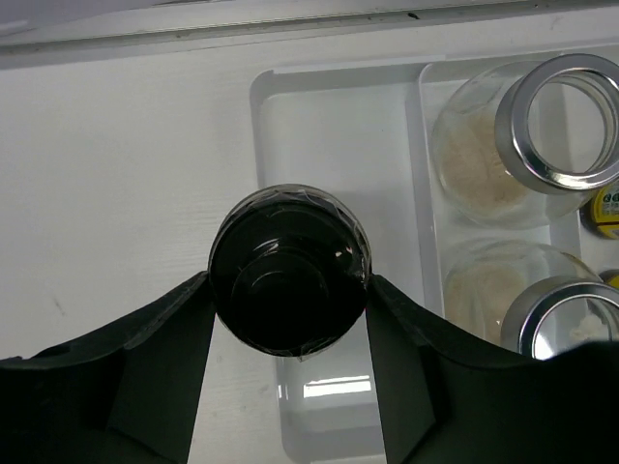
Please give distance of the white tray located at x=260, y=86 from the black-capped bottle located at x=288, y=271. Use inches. 7.8 inches
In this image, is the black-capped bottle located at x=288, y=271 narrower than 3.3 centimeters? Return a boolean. False
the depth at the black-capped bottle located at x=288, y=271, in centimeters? 11.8 centimeters
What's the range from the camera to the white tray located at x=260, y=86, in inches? 10.7 inches
